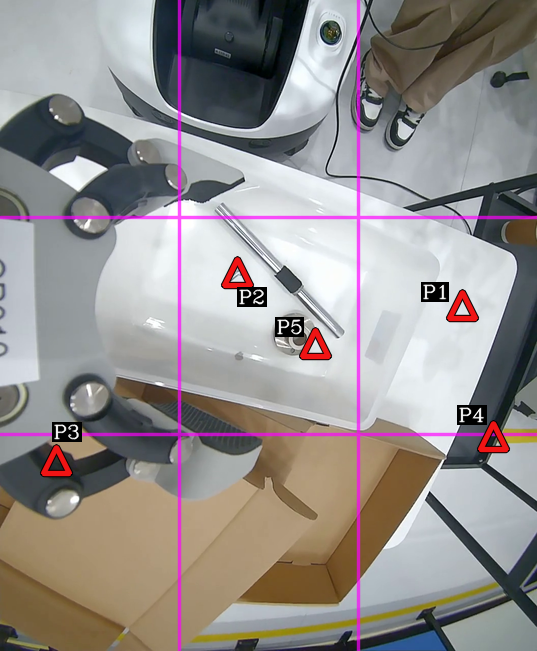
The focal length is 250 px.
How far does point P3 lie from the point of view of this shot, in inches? 2.5 inches
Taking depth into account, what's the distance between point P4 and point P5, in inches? 30.3 inches
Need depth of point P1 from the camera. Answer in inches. 15.4 inches
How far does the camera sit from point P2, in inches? 11.8 inches
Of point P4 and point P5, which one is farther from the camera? point P4
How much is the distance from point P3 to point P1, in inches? 19.7 inches
